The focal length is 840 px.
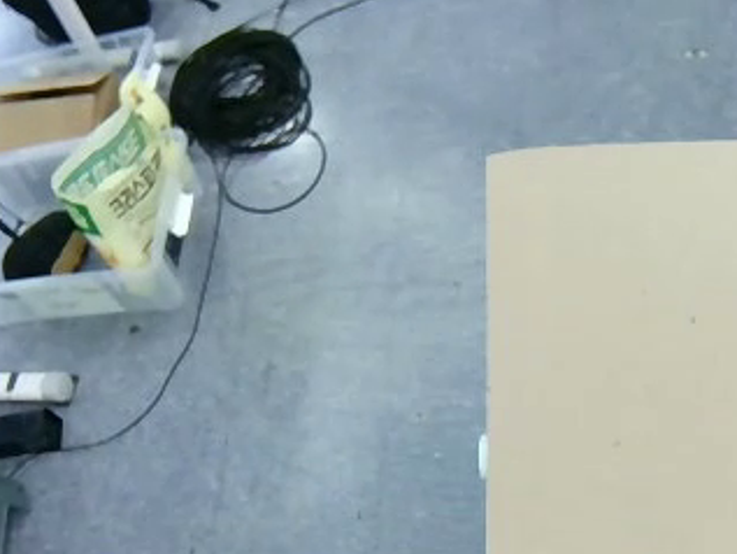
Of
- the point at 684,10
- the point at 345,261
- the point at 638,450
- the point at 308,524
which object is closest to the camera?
the point at 638,450

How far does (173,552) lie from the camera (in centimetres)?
145.7

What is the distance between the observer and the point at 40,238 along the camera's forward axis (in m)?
1.87

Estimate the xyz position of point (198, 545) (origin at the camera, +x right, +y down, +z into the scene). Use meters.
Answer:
(-0.313, 0.478, 1.451)

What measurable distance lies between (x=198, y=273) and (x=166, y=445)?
0.39 metres

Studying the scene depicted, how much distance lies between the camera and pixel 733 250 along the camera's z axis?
51.7 centimetres

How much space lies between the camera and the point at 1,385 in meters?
1.78

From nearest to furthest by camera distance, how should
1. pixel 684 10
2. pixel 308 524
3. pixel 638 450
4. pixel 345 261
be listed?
pixel 638 450
pixel 308 524
pixel 345 261
pixel 684 10

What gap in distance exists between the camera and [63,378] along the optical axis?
172.9 centimetres

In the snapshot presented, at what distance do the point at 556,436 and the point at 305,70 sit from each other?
169.9 cm

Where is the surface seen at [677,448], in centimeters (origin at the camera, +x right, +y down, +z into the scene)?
(17.9, 9.7, 45.7)

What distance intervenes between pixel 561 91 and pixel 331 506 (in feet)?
3.37

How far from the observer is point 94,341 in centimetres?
176.2

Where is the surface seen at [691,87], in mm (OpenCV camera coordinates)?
(708, -437, 1757)

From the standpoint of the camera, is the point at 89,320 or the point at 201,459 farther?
the point at 89,320

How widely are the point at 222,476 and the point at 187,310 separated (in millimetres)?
386

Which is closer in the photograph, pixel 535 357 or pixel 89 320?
pixel 535 357

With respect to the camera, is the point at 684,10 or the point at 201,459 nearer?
the point at 201,459

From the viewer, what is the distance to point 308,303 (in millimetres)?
1667

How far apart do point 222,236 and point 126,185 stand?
0.29 meters

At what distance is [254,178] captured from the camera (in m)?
1.89

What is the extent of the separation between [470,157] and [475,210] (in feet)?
0.48

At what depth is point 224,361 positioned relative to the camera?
1.65 m
